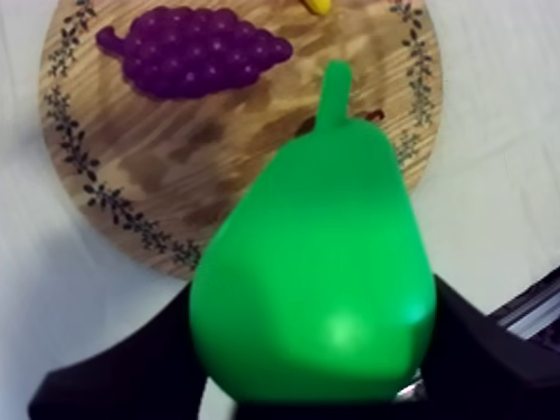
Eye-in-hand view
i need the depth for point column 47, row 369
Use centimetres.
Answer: 34.3 centimetres.
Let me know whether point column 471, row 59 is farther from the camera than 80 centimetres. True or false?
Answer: False.
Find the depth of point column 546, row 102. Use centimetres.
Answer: 36.7 centimetres.
